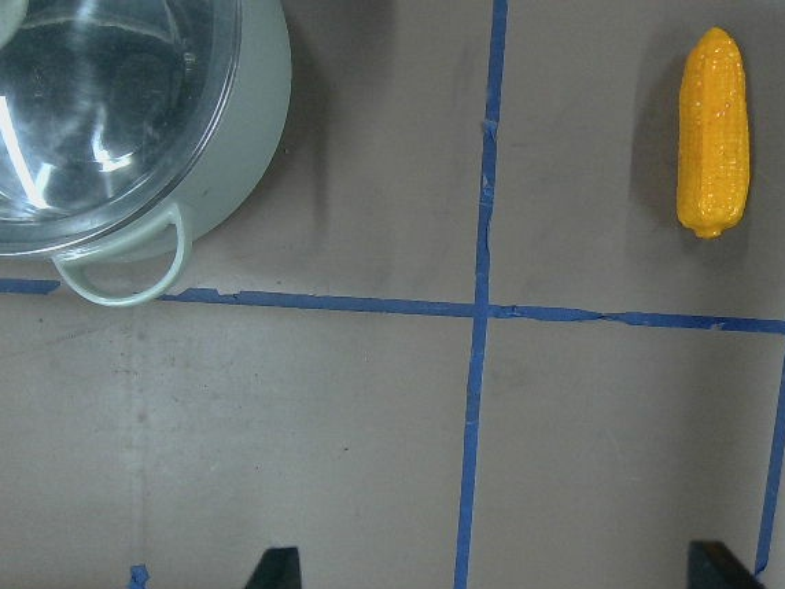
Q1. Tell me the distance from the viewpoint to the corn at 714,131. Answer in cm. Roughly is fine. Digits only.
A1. 41

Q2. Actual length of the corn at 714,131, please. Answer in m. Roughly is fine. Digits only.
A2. 0.14

